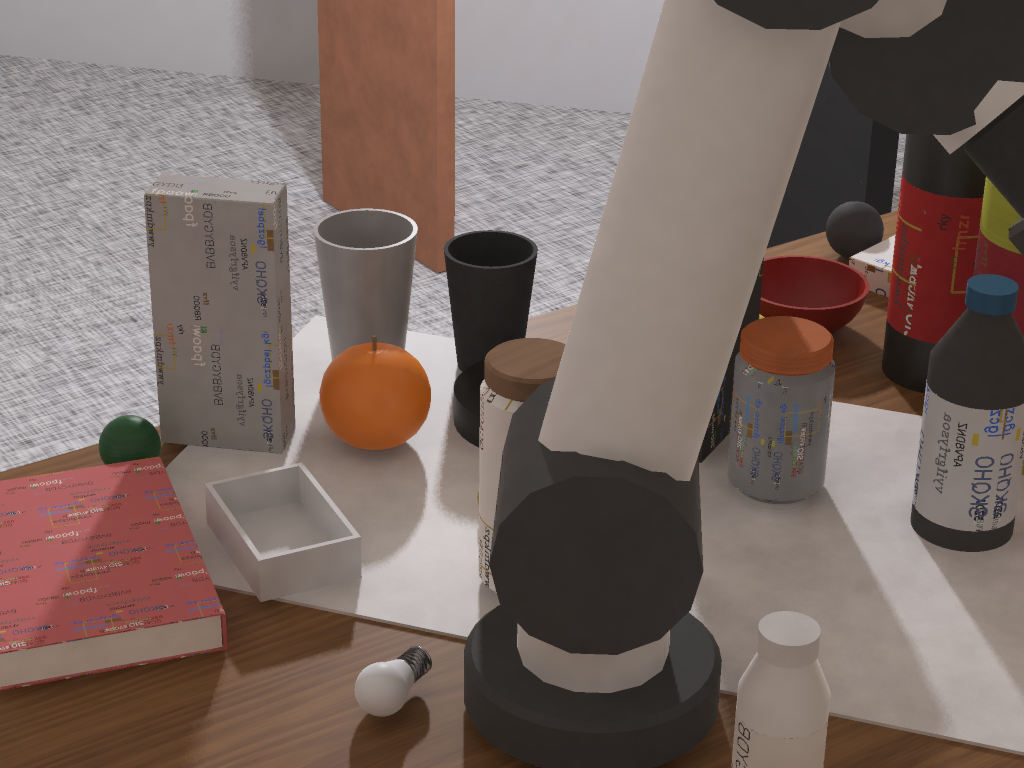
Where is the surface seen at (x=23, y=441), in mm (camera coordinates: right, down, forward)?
(-731, 86, 3203)

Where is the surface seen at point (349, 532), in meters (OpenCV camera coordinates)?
(-0.097, 0.089, 1.278)

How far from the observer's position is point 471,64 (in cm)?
451.5

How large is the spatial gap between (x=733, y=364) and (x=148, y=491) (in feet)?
1.291

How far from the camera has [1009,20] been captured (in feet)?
3.365

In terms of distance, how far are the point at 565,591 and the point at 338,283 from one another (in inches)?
17.94

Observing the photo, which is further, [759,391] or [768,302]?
[768,302]

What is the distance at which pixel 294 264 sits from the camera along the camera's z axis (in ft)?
12.412

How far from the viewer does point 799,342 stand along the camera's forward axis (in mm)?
1331

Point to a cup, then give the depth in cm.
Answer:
(365, 276), 146.2 cm

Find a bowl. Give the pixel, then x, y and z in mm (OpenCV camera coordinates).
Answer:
(812, 290), at (229, -71, 1628)

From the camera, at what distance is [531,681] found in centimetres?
113.3

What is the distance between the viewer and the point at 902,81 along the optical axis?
3.421 ft

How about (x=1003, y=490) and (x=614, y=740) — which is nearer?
(x=614, y=740)

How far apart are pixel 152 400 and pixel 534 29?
4.882 ft

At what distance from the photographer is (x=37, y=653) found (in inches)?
46.35

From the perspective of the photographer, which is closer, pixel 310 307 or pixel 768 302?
pixel 768 302

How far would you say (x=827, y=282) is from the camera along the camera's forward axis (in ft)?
5.328

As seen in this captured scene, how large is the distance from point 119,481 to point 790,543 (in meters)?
0.419
